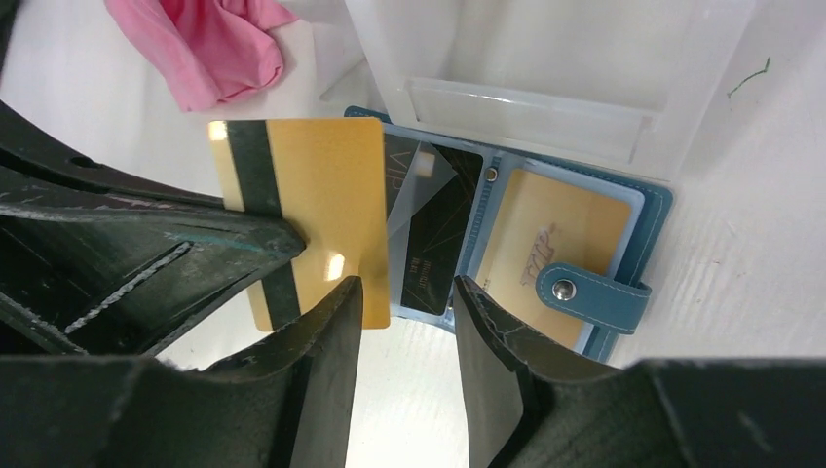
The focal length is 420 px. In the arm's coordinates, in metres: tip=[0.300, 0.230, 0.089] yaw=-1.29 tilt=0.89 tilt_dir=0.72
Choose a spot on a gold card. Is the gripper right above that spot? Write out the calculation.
Gold card: at (560, 223)
Where the gripper would land: (473, 255)
Error right in the image ~ 0.041 m
Error up in the image ~ 0.017 m
Image right, in the arm's axes = (cos(yaw), sin(yaw)) = (cos(-1.29), sin(-1.29)) = (0.277, -0.961)
Image up, in the arm's axes = (-sin(yaw), cos(yaw)) = (0.961, 0.277)
Move = error right * image right + error up * image up = 0.041 * (0.277, -0.961) + 0.017 * (0.961, 0.277) = (0.028, -0.035) m
Goal = tip + move = (0.300, 0.230) + (0.028, -0.035) = (0.328, 0.195) m
Distance to move = sqrt(0.028**2 + (-0.035)**2) = 0.045 m
Lined up (within 0.02 m)? 0.045 >= 0.02, so no
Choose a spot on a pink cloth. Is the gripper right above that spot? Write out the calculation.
Pink cloth: at (205, 41)
Where the gripper would land: (473, 255)
Error right in the image ~ -0.177 m
Error up in the image ~ 0.126 m
Image right, in the arm's axes = (cos(yaw), sin(yaw)) = (cos(-1.29), sin(-1.29)) = (0.277, -0.961)
Image up, in the arm's axes = (-sin(yaw), cos(yaw)) = (0.961, 0.277)
Move = error right * image right + error up * image up = -0.177 * (0.277, -0.961) + 0.126 * (0.961, 0.277) = (0.072, 0.205) m
Goal = tip + move = (0.300, 0.230) + (0.072, 0.205) = (0.372, 0.435) m
Distance to move = sqrt(0.072**2 + 0.205**2) = 0.217 m
Lined up (within 0.02 m)? 0.217 >= 0.02, so no
